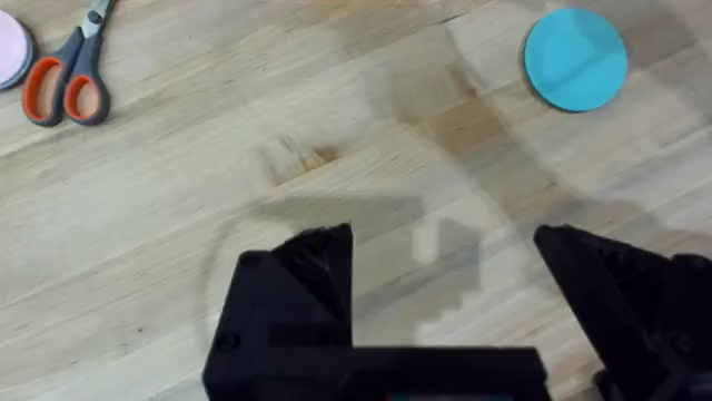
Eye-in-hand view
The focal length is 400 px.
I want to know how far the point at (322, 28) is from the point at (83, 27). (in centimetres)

The estimated distance from the point at (83, 27) to the point at (322, 28) is 23.9 centimeters.

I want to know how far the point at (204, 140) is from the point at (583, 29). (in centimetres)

The estimated distance from the point at (583, 29) to the point at (204, 140) is 42.6 centimeters.

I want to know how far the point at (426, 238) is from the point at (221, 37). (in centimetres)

The estimated distance from the point at (221, 37) to the point at (426, 238) is 30.1 centimeters.

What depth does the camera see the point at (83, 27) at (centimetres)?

The camera is separated from the point at (83, 27) by 40.8 centimeters.

